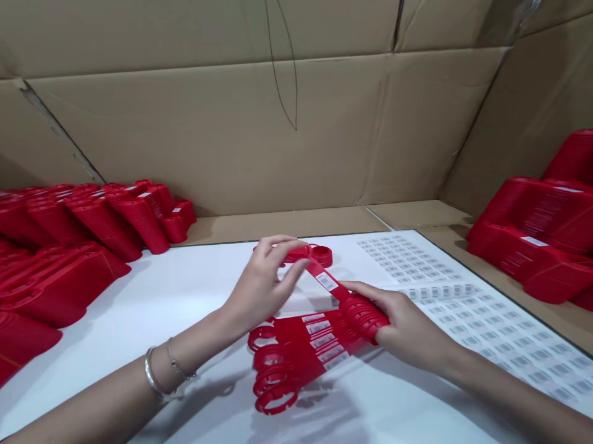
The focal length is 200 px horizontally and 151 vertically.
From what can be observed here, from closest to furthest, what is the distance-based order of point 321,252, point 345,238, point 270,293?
point 270,293 < point 321,252 < point 345,238

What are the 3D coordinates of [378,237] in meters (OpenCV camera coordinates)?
(0.186, 0.047, 0.462)

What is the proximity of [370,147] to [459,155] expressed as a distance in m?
0.255

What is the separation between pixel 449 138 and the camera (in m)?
0.524

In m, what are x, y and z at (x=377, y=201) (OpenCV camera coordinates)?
(0.259, -0.087, 0.645)

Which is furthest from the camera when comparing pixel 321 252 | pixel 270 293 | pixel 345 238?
pixel 345 238

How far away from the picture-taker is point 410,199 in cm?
64.7

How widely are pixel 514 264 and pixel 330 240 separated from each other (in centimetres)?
30.2

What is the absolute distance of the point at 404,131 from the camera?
0.498 metres

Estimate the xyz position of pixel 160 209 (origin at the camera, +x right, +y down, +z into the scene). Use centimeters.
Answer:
(-32.4, -3.9, 46.2)

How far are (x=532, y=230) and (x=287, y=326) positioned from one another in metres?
0.433

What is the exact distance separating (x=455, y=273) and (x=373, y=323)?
0.837 feet

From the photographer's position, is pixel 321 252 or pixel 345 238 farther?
pixel 345 238

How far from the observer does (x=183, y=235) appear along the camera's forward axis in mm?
486

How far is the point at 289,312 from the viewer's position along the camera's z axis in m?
0.294

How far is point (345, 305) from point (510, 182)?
15.84 inches

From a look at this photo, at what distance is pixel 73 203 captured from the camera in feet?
1.166

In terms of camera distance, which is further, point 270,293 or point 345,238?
point 345,238

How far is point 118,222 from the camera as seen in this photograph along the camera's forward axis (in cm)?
39.2

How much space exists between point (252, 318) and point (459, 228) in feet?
1.716

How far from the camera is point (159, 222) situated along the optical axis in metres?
0.436

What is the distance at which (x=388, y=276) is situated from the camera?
1.156ft
